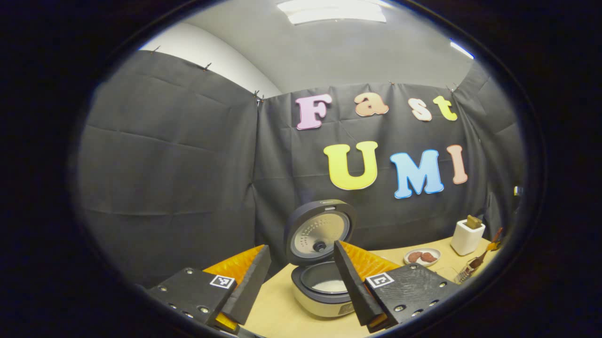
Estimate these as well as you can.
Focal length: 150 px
Along the viewing direction, how far away is the point at (x=346, y=162) (cm)?

roughly 90.5 cm

Along the viewing direction, how far away is the point at (x=275, y=70) (cm)?

roughly 233.8 cm

Along the viewing direction, how far away is the point at (x=221, y=144) (cm)?

roughly 86.2 cm

Along the viewing direction, how far away is the point at (x=395, y=215) (cm)?

roughly 75.5 cm

Along the viewing direction, how far away is the point at (x=364, y=101) (cm)?

roughly 96.3 cm

Along the viewing direction, how far away is the point at (x=290, y=79) (cm)?

roughly 265.5 cm

Let me know the depth of the point at (x=255, y=156). Use cm.

roughly 111.6 cm

